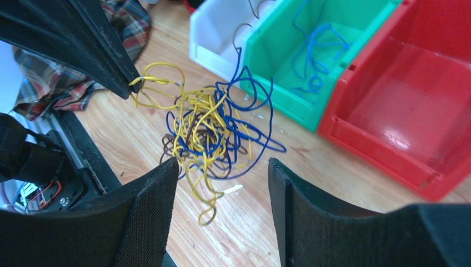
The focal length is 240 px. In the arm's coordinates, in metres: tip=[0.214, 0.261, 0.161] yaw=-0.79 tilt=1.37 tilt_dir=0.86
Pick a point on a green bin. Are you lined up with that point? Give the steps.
Green bin: at (355, 16)
Going straight down, the gripper lands at: (273, 207)
Error right in the image ≈ 0.135 m
Error up in the image ≈ 0.233 m
Image right, in the arm's axes = (cos(yaw), sin(yaw)) = (cos(-0.79), sin(-0.79)) = (0.704, -0.710)
Image up, in the arm's axes = (-sin(yaw), cos(yaw)) = (0.710, 0.704)
Move = error right × image right + error up × image up = 0.135 × (0.704, -0.710) + 0.233 × (0.710, 0.704) = (0.260, 0.068) m
New position = tip + move = (0.214, 0.261) + (0.260, 0.068) = (0.474, 0.329) m
Distance to move = √(0.260² + 0.068²) = 0.269 m
Lined up (within 0.02 m)? 0.269 ≥ 0.02, so no
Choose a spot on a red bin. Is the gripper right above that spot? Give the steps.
Red bin: at (396, 119)
Going straight down, the gripper lands at: (273, 207)
Error right in the image ≈ 0.147 m
Error up in the image ≈ 0.086 m
Image right, in the arm's axes = (cos(yaw), sin(yaw)) = (cos(-0.79), sin(-0.79)) = (0.704, -0.710)
Image up, in the arm's axes = (-sin(yaw), cos(yaw)) = (0.710, 0.704)
Move = error right × image right + error up × image up = 0.147 × (0.704, -0.710) + 0.086 × (0.710, 0.704) = (0.165, -0.044) m
New position = tip + move = (0.214, 0.261) + (0.165, -0.044) = (0.379, 0.217) m
Distance to move = √(0.165² + (-0.044)²) = 0.171 m
Lined up (within 0.02 m)? 0.171 ≥ 0.02, so no
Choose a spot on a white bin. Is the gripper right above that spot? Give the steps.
White bin: at (220, 15)
Going straight down, the gripper lands at: (273, 207)
Error right in the image ≈ -0.052 m
Error up in the image ≈ 0.288 m
Image right, in the arm's axes = (cos(yaw), sin(yaw)) = (cos(-0.79), sin(-0.79)) = (0.704, -0.710)
Image up, in the arm's axes = (-sin(yaw), cos(yaw)) = (0.710, 0.704)
Move = error right × image right + error up × image up = -0.052 × (0.704, -0.710) + 0.288 × (0.710, 0.704) = (0.168, 0.240) m
New position = tip + move = (0.214, 0.261) + (0.168, 0.240) = (0.382, 0.501) m
Distance to move = √(0.168² + 0.240²) = 0.293 m
Lined up (within 0.02 m)? 0.293 ≥ 0.02, so no
